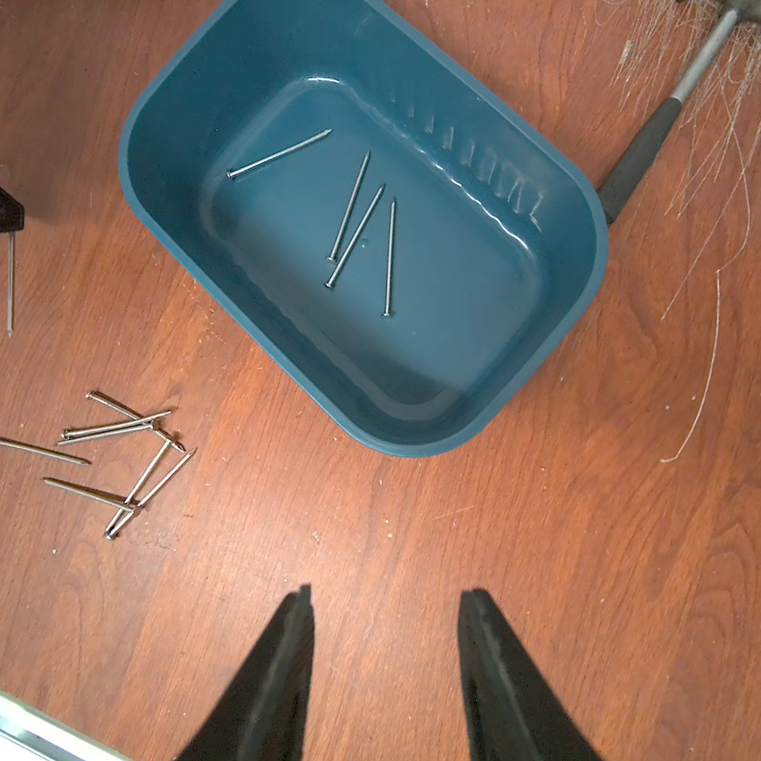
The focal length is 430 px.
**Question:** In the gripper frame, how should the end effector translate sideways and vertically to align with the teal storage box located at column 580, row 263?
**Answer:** 9.1 cm to the right, then 4.0 cm up.

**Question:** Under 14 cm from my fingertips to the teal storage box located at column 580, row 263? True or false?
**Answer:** False.

